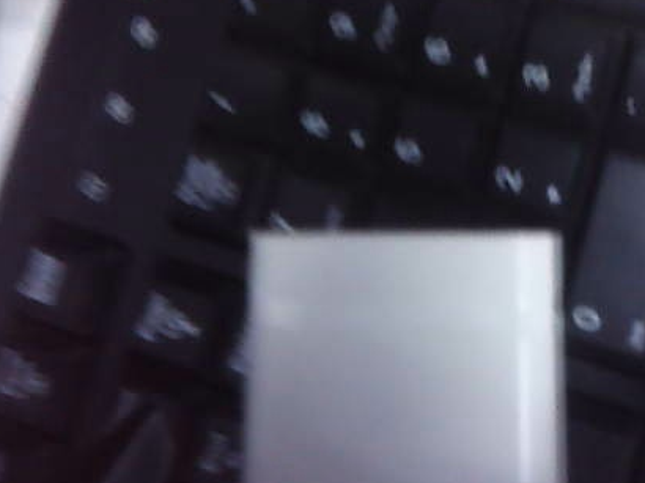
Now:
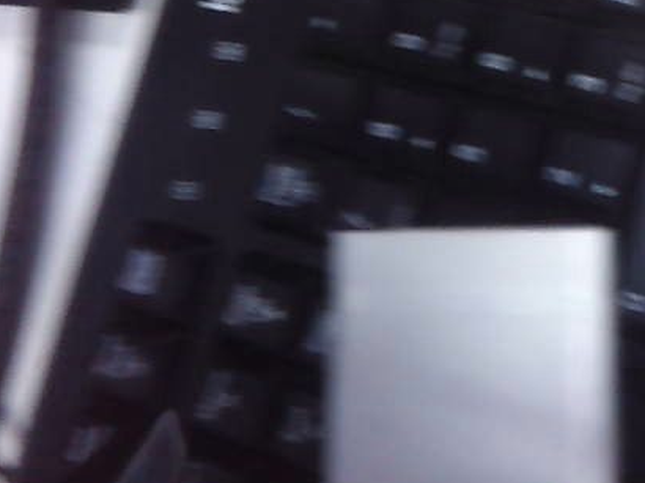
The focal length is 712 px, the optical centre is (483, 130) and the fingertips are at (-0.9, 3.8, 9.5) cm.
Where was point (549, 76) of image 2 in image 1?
[496, 69]
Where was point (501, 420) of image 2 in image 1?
[433, 450]
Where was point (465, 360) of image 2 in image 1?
[393, 380]
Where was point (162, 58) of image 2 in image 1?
[66, 42]
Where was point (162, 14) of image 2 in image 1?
out of view
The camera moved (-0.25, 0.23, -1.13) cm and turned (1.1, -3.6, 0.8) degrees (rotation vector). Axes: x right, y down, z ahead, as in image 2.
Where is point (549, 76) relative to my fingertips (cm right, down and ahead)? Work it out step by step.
Same point in image 1: (496, 69)
Lens distortion: small
Corrected for the turn = (496, 69) rotated by (-1.1, 3.6, -0.8) degrees = (540, 82)
Shift in x = 540 − 549 = -9 px, too small to triangulate
Depth by eye ≈ 14.0 cm
Right of the camera = (x − centre x) × depth / focal length = (549 − 483) × 14.0 / 712 = 1.3 cm
Down from the camera = (y − centre y) × depth / focal length = (76 − 130) × 14.0 / 712 = -1.1 cm
Offset = (right, down, depth) − fingertips = (1.3, -1.1, 14.0) − (-0.9, 3.8, 9.5) = (2.2, -4.9, 4.5) cm
Would the fingertips close on that exact spot? no
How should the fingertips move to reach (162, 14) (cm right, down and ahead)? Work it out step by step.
Same point in image 1: out of view, so can't triangulate
Depth by eye ≈ 16.6 cm
Right of the camera = (x − centre x) × depth / focal length = (162 − 483) × 16.6 / 712 = -7.5 cm
Down from the camera = (y − centre y) × depth / focal length = (14 − 130) × 16.6 / 712 = -2.7 cm
Offset = (right, down, depth) − fingertips = (-7.5, -2.7, 16.6) − (-0.9, 3.8, 9.5) = (-6.6, -6.5, 7.1) cm
Would the fingertips close on that exact spot? no
